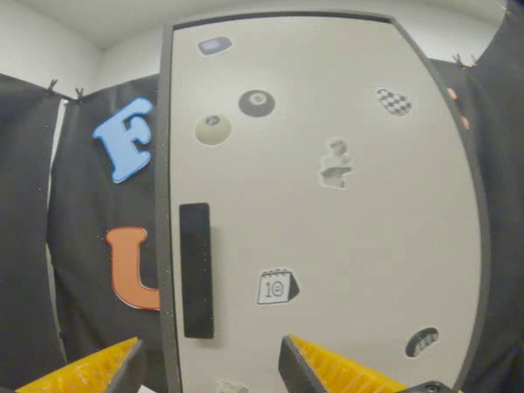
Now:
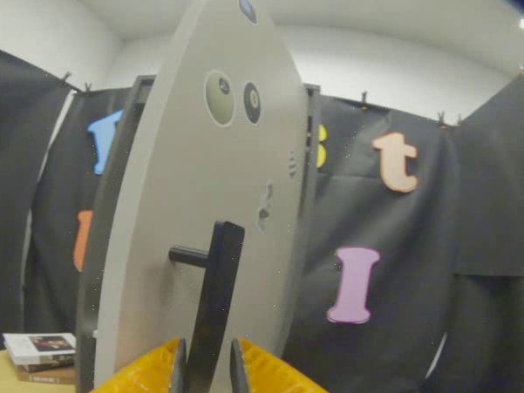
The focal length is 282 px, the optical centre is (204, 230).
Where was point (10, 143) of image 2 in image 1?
[9, 162]
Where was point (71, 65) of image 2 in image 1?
[54, 73]
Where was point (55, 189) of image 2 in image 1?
[70, 211]
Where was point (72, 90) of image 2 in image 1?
[63, 99]
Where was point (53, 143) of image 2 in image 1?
[55, 160]
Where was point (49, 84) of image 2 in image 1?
[34, 95]
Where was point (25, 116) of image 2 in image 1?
[19, 131]
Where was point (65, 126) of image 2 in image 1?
[65, 139]
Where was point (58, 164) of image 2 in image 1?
[67, 181]
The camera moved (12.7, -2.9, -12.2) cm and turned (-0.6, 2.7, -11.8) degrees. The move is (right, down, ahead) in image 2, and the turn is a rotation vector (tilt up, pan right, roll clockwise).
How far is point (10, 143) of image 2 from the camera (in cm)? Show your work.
Match in image 1: (9, 162)
Lens distortion: too large to triangulate
Depth ≈ 93.6 cm
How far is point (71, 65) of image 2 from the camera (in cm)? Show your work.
Match in image 1: (54, 73)
Lens distortion: too large to triangulate
Depth ≈ 131.5 cm
